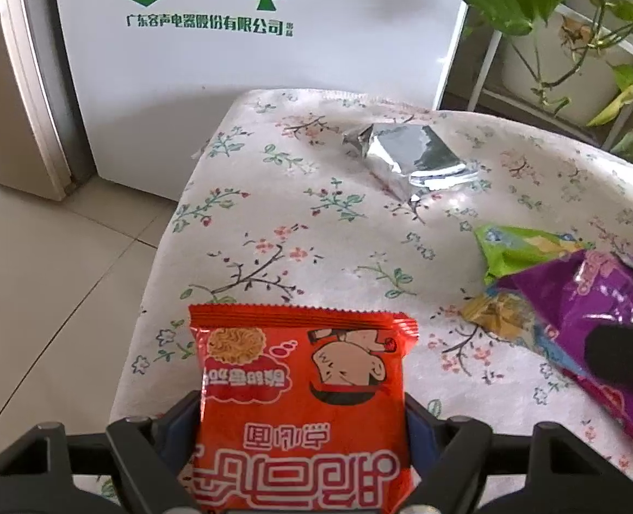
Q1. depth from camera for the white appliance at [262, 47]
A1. 38.9 cm or so.

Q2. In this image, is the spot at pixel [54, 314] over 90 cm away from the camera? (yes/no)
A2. no

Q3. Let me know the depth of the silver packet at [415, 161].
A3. The camera is 27.1 cm from the silver packet at [415, 161].

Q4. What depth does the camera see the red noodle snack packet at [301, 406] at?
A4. It's 12.4 cm away.

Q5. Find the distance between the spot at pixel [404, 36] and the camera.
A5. Depth: 33.6 cm.

